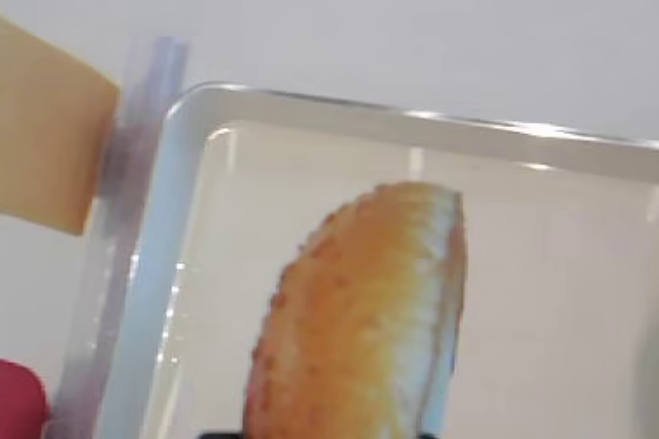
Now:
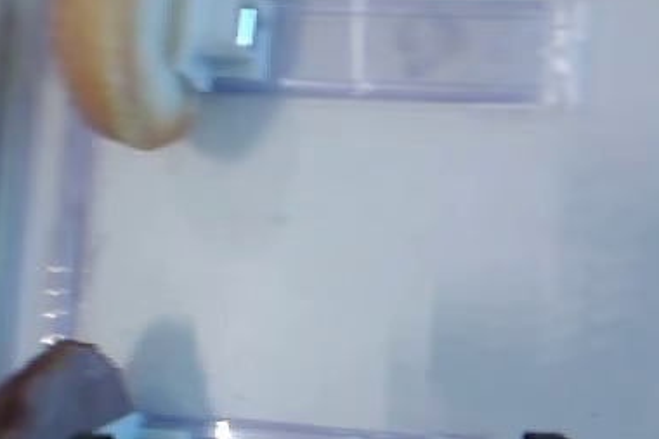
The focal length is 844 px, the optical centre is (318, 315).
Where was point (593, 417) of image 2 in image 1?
out of view
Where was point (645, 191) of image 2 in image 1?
out of view
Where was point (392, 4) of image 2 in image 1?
out of view
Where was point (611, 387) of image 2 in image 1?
out of view
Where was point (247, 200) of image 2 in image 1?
out of view
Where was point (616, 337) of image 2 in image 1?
out of view
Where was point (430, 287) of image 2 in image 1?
out of view
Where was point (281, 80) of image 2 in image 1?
out of view
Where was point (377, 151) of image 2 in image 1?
out of view
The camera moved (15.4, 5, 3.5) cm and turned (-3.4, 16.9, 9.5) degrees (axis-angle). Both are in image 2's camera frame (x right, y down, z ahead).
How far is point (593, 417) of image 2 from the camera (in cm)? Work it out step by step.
Same point in image 1: out of view, so can't triangulate
Estimated depth ≈ 28.1 cm
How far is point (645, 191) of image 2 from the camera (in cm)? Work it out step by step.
Same point in image 1: out of view, so can't triangulate
Estimated depth ≈ 27.4 cm
